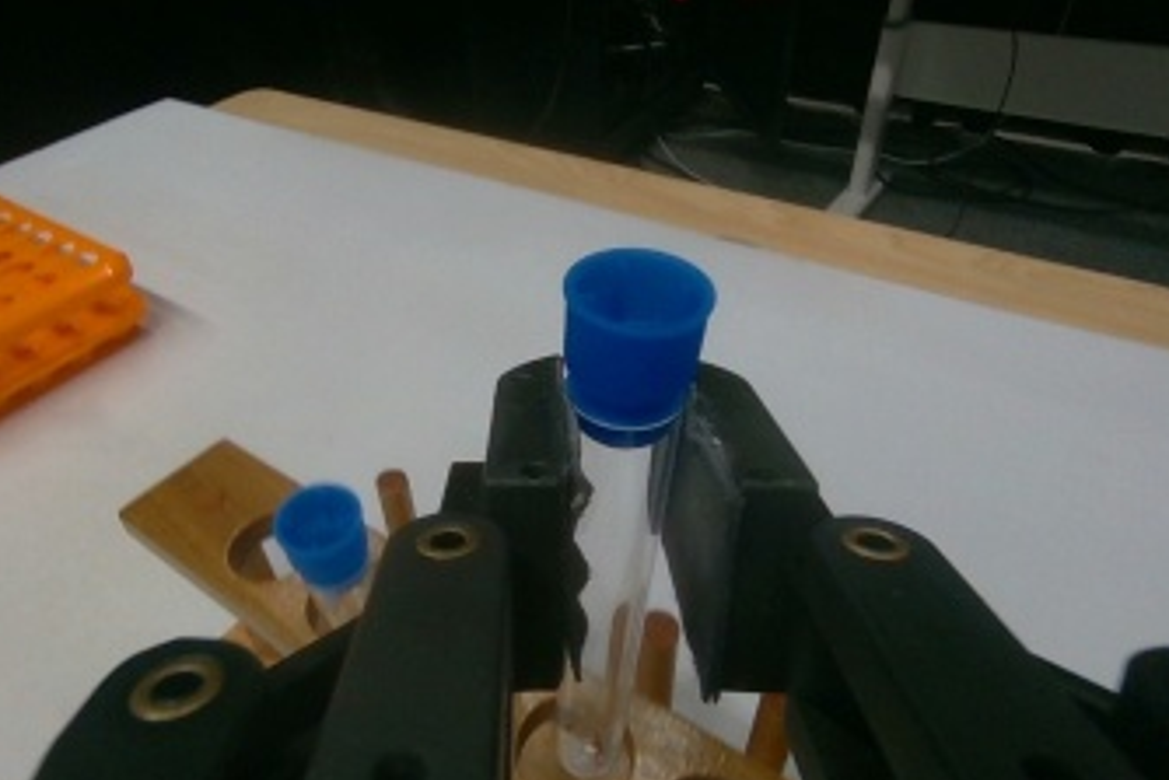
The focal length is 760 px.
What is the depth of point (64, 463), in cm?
34.0
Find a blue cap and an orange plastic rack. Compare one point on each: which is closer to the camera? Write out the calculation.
Blue cap: pixel (638, 292), depth ~ 7.3 cm
Orange plastic rack: pixel (5, 295), depth ~ 36.4 cm
Comparison: 7.3 < 36.4
Answer: blue cap
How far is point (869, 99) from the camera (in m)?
1.57
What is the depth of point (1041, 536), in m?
0.28
